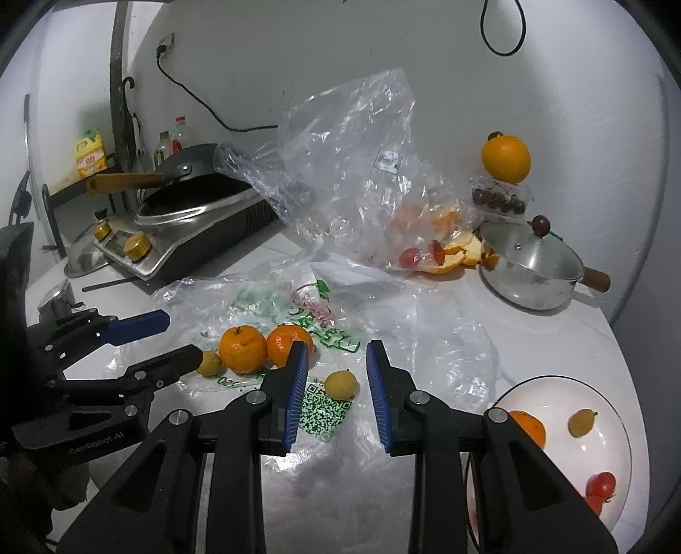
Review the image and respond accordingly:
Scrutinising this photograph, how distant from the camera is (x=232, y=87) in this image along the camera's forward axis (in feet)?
1.801

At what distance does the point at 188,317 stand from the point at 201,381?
8.3 cm

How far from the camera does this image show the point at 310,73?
1.574ft

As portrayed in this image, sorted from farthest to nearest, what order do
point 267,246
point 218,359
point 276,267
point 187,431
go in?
point 267,246, point 276,267, point 218,359, point 187,431

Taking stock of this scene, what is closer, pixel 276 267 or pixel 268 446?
pixel 268 446

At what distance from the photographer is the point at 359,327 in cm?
23.9

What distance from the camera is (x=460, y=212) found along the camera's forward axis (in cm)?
38.5

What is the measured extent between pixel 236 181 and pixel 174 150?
1.303 feet

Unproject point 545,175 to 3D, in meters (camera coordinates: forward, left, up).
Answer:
(0.409, -0.463, 0.228)

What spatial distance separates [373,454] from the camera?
0.150 m

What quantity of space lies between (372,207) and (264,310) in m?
0.177

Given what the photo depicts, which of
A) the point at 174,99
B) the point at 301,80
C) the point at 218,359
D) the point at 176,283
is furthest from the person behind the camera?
the point at 174,99

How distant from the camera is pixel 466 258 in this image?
13.85 inches

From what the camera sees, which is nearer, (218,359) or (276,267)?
(218,359)

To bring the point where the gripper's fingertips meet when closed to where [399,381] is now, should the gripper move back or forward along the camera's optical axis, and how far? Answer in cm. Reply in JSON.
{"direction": "back", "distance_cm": 4.2}

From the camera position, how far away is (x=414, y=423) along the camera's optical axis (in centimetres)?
6.9

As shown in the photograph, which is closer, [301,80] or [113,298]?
[113,298]

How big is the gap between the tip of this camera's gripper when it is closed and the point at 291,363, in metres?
0.035

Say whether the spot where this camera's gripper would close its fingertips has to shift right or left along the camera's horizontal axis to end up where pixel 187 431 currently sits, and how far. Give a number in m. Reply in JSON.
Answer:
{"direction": "left", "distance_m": 0.045}

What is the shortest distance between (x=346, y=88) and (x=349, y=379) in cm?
30.5

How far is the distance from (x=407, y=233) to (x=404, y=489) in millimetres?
280

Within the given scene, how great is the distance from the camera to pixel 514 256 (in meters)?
0.291

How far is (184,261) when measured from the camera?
0.312 meters

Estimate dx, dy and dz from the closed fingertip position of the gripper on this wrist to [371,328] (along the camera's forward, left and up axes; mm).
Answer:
(108, -31, -10)

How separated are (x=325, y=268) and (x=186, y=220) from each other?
0.762 ft

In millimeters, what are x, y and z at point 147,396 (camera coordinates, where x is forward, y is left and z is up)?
(102, 100, -63)

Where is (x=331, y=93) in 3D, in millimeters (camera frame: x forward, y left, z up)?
(245, 5, 211)
